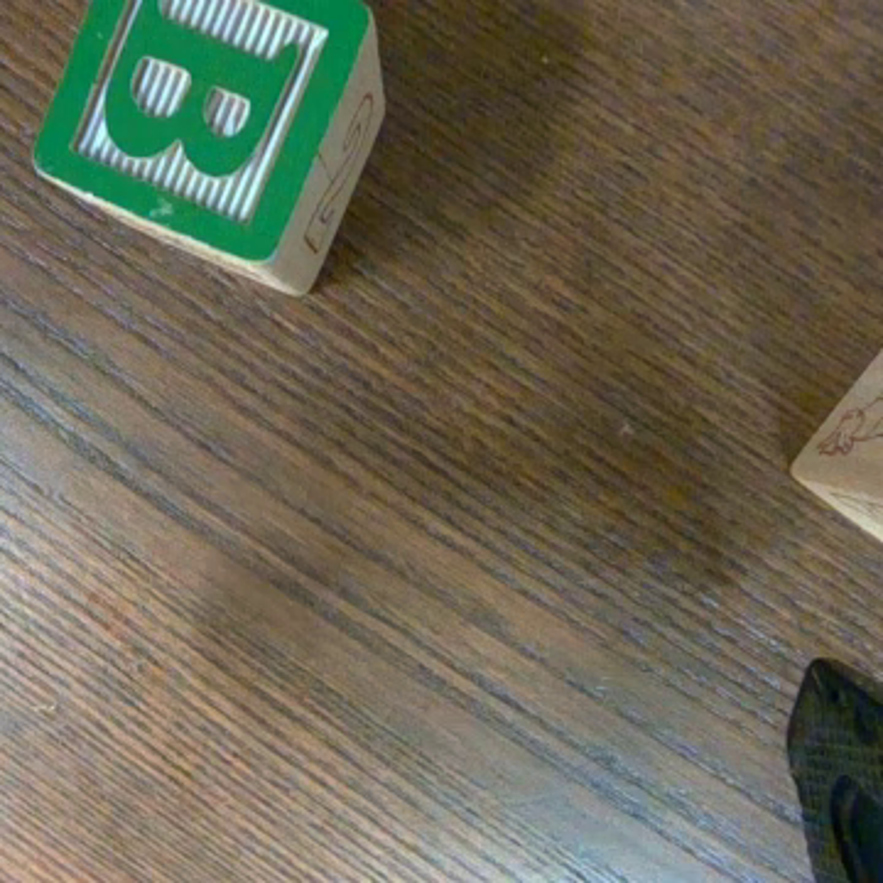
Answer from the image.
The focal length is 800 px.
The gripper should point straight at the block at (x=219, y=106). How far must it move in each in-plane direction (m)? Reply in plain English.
Shift it 0.013 meters left and 0.067 meters up.
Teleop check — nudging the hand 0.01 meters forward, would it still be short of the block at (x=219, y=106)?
yes
